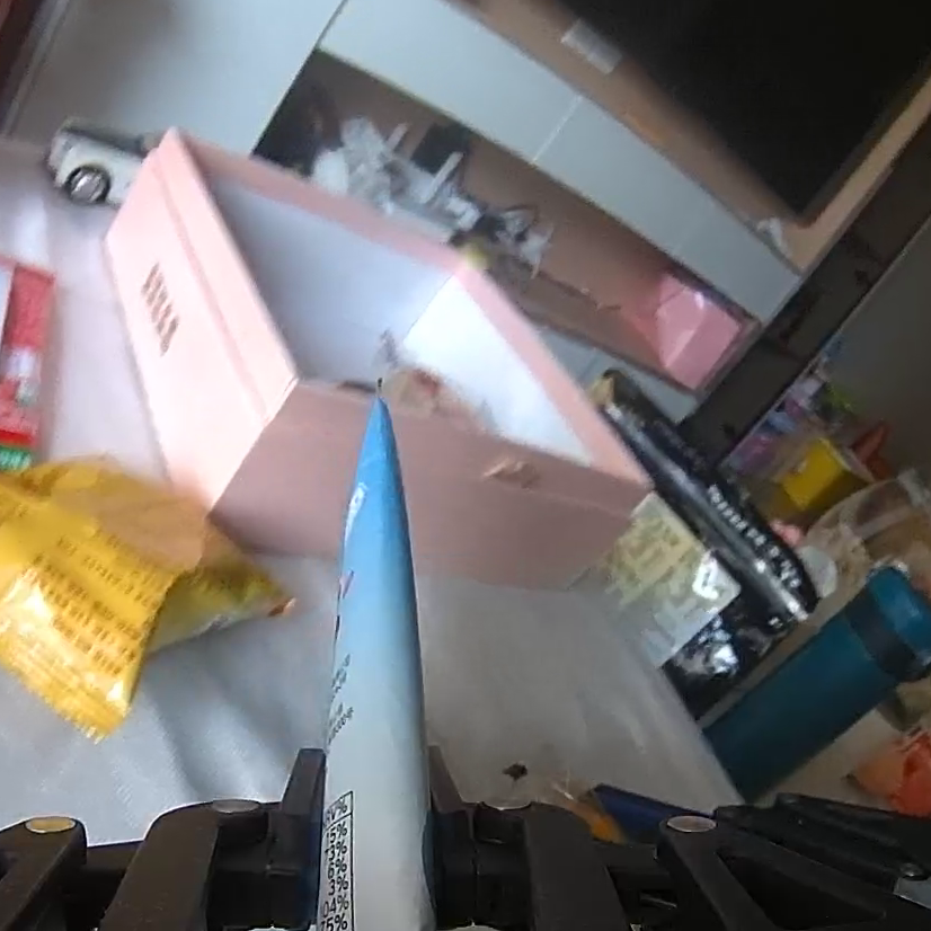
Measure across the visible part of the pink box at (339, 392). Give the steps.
Physical span ≈ 25.0 cm
Opposite edges: (112, 274), (615, 537)
Apparent span = √((615 − 112)² + (537 − 274)²) = 568 px
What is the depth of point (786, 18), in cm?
159.8
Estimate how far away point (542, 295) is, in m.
2.120
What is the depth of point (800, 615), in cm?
51.9
